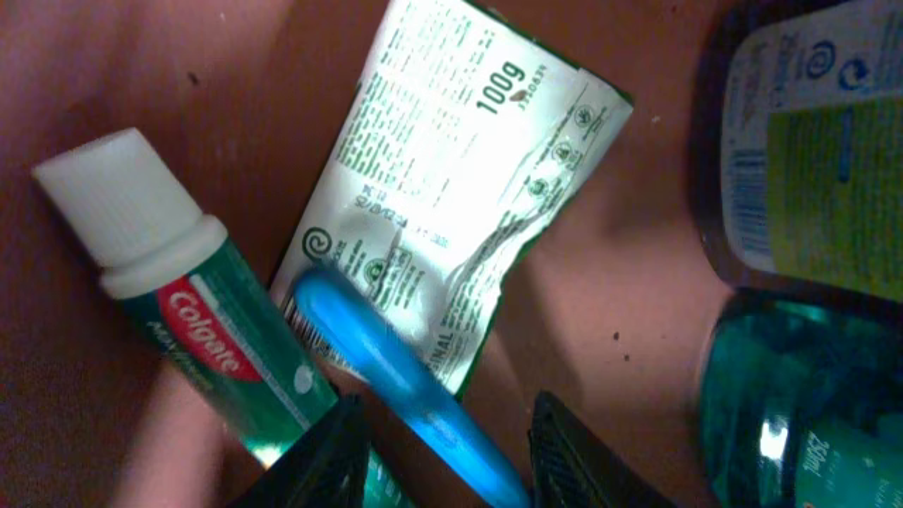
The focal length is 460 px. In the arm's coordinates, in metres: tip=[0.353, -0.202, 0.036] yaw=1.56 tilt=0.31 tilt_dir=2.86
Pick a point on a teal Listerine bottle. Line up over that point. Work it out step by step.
Teal Listerine bottle: pixel (800, 401)
Going straight down, the gripper lands at: (444, 391)
Gap right in the picture ~ 0.091 m
Gap up in the picture ~ -0.006 m
Picture right, in the arm's axes = (cos(yaw), sin(yaw)) = (cos(1.56), sin(1.56)) = (0.011, 1.000)
Picture up, in the arm's axes = (-sin(yaw), cos(yaw)) = (-1.000, 0.011)
Move = gap right * picture right + gap up * picture up = 0.091 * (0.011, 1.000) + (-0.006) * (-1.000, 0.011) = (0.007, 0.091) m
Goal = tip + move = (0.353, -0.202) + (0.007, 0.091) = (0.360, -0.111) m
Distance to move = sqrt(0.007**2 + 0.091**2) = 0.091 m
Already lined up (within 0.02 m)? 0.091 >= 0.02, so no
